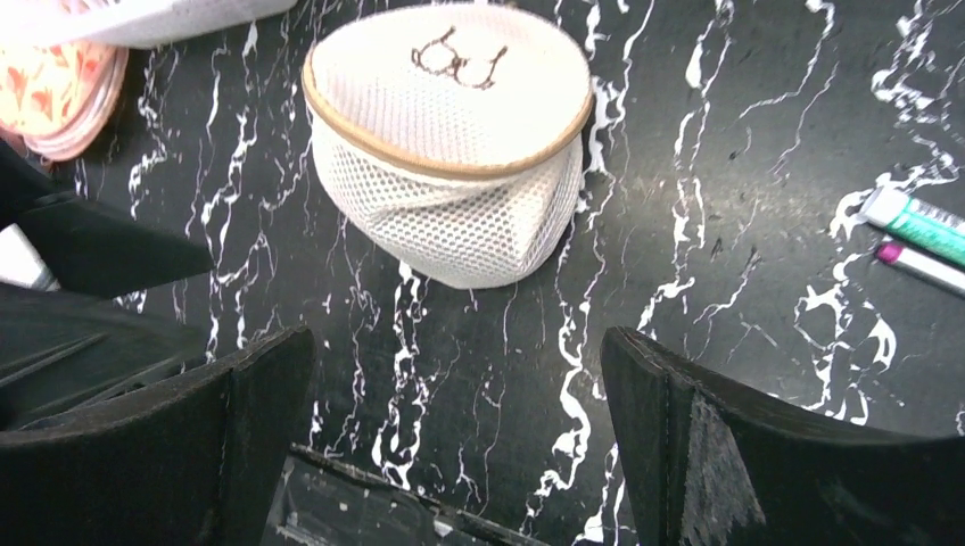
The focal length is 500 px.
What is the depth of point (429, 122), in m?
0.263
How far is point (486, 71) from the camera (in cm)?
28.1
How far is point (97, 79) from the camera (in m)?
0.459
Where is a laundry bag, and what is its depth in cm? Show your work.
Position in the image: (447, 84)
Edge pixels: (314, 163), (580, 132)
Size in pixels = sqrt((580 - 314)^2 + (163 - 132)^2) = 268 px
True size ≈ 15.4 cm
Distance from the camera = focal length * true size / size in pixels = 500 * 15.4 / 268 = 28.7 cm
